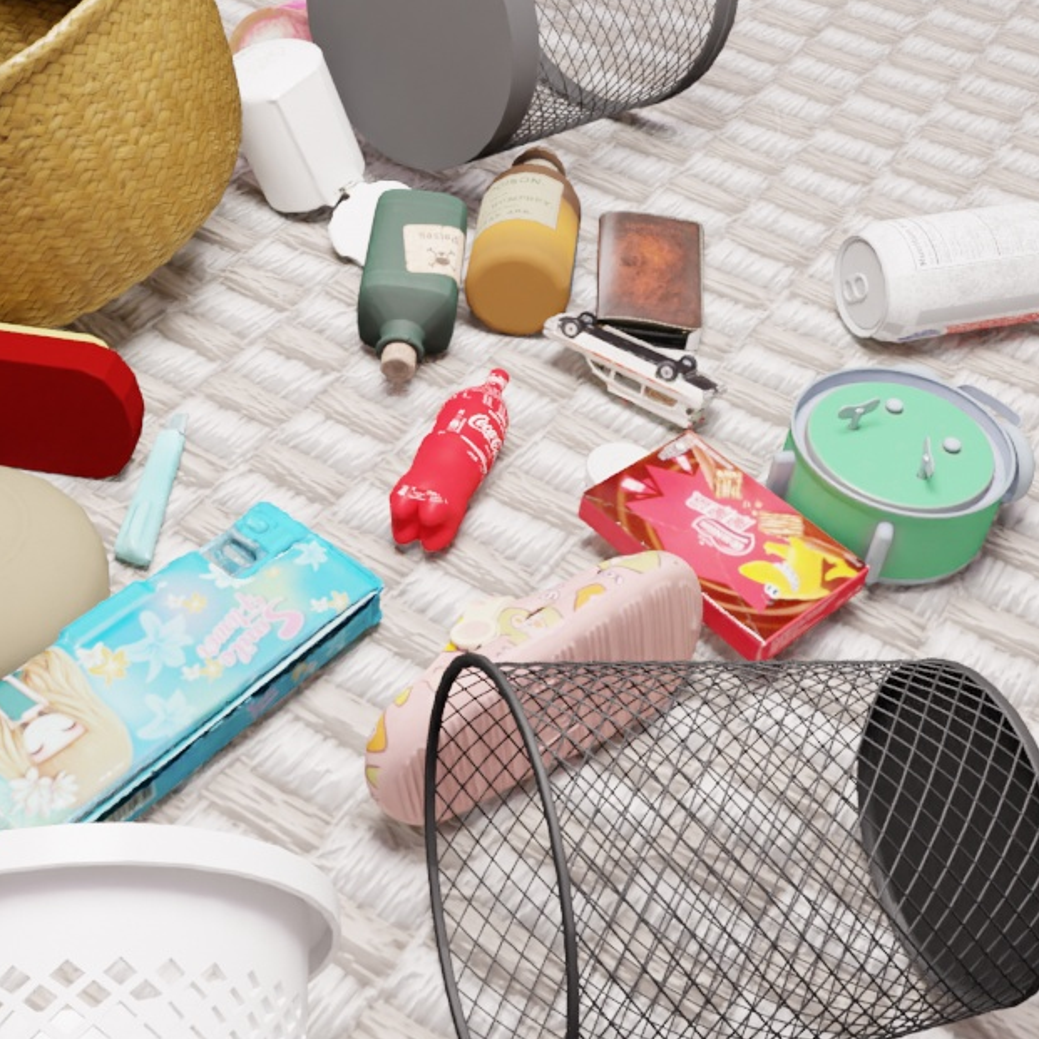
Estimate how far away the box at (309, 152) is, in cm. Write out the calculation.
Endpoints: (234, 53), (365, 261)
True span ≈ 16.5 cm
Span in pixels = √((365 - 234)² + (261 - 53)²) = 246 px
Focal length ≈ 1540 px
Depth = focal length · true span / span in pixels = 1540 · 16.5 / 246 = 103.3 cm
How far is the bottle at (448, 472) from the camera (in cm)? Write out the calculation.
Endpoints: (496, 367), (402, 546)
True span ≈ 11.5 cm
Span in pixels = √((496 - 402)² + (546 - 367)²) = 202 px
Depth = focal length · true span / span in pixels = 1540 · 11.5 / 202 = 87.7 cm
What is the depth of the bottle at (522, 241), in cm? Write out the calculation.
Endpoints: (537, 146), (510, 335)
True span ≈ 12.6 cm
Span in pixels = √((537 - 510)² + (335 - 146)²) = 191 px
Depth = focal length · true span / span in pixels = 1540 · 12.6 / 191 = 101.6 cm
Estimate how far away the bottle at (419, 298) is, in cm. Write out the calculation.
Endpoints: (426, 190), (395, 384)
True span ≈ 12.2 cm
Span in pixels = √((426 - 395)² + (384 - 190)²) = 196 px
Depth = focal length · true span / span in pixels = 1540 · 12.2 / 196 = 95.9 cm
